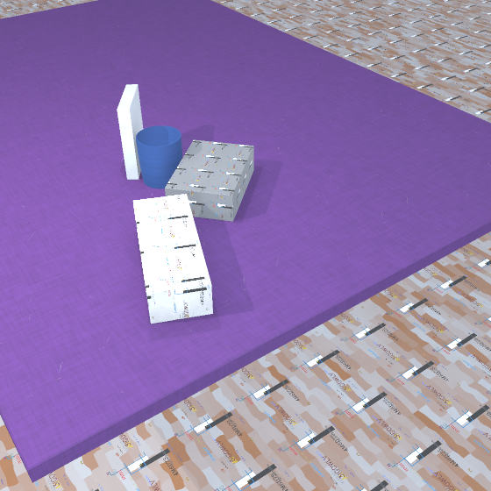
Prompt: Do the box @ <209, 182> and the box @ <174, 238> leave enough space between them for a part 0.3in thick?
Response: Yes.

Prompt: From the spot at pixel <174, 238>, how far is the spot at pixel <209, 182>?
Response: 7.1in.

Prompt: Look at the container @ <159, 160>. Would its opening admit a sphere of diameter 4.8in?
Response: No.

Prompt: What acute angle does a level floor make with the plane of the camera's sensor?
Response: 52°.

